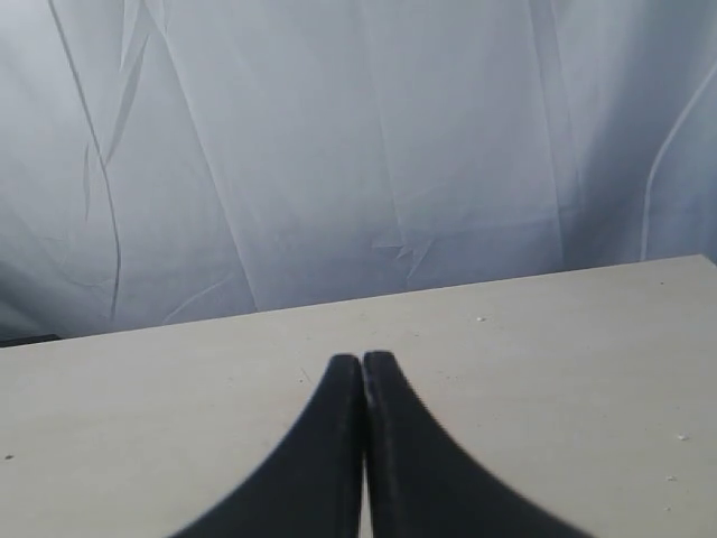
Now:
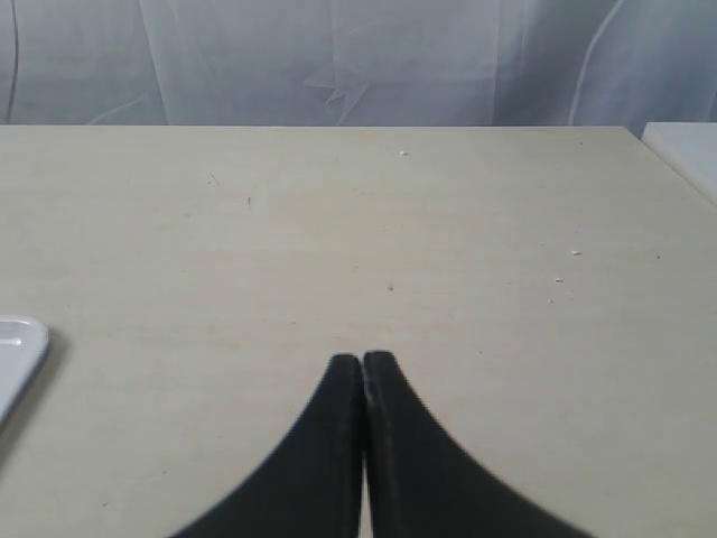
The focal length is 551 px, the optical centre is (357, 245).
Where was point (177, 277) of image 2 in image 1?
hidden
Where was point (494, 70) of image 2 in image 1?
[556, 209]
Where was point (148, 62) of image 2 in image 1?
[231, 248]
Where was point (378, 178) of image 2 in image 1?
[460, 356]
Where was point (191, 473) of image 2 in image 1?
out of view
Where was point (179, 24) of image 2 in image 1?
[256, 214]
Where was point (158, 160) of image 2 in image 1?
[252, 359]
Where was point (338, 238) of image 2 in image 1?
hidden
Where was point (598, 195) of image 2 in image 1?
[693, 354]
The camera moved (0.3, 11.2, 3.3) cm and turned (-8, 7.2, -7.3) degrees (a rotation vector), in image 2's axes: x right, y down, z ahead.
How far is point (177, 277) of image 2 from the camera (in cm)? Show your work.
Match in image 1: hidden, so can't triangulate
Depth by eye ≈ 42.9 cm
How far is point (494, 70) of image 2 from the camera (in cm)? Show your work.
Match in image 1: (556, 209)
Lens distortion: small
Corrected for the turn = (556, 209) rotated by (8, -7.2, 7.3) degrees = (491, 154)
Shift in y = 154 − 70 = 84 px
Pixels from centre = 154 − 245 = -91 px
Depth = (focal length × move down − pixels from centre × move ahead) / shift = (551 × 11.2 − (-91) × 3.3) / 84 = (6171.2 − (-300.3)) / 84 = 6471.5 / 84 = 77.0 cm
